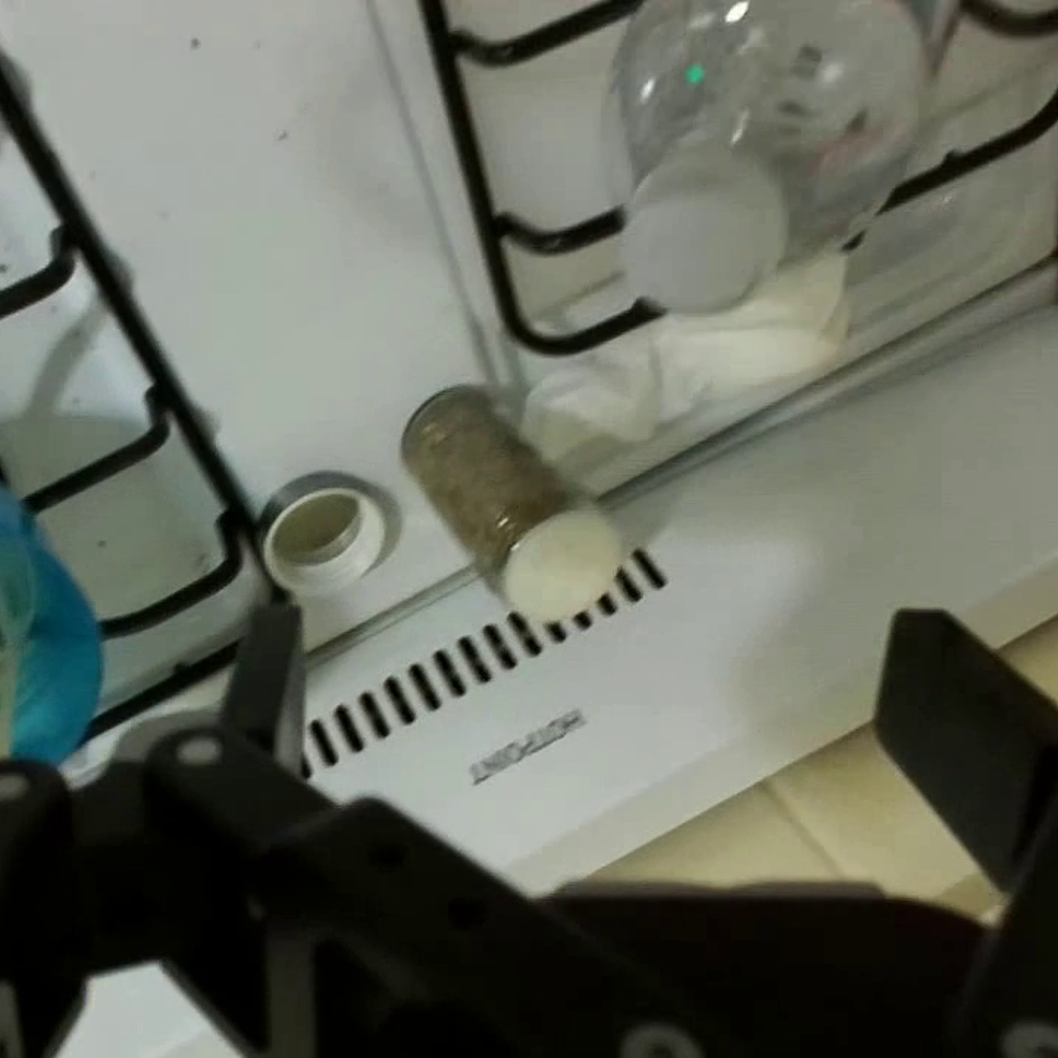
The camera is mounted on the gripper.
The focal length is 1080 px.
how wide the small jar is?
40 mm
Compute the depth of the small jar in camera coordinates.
342 mm
